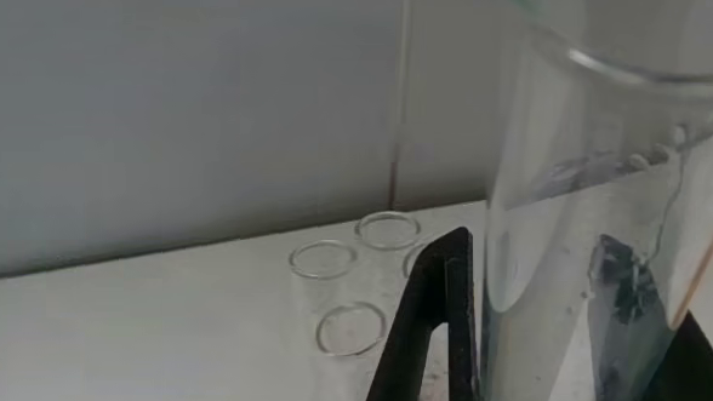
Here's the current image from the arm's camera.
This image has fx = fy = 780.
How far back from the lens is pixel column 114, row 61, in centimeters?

31 centimeters.

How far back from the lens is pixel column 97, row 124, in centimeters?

34 centimeters.

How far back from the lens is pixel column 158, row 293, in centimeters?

40 centimeters.

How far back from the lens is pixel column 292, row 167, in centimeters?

39 centimeters.

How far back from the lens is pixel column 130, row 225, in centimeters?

39 centimeters.

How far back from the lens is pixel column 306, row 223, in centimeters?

42 centimeters.

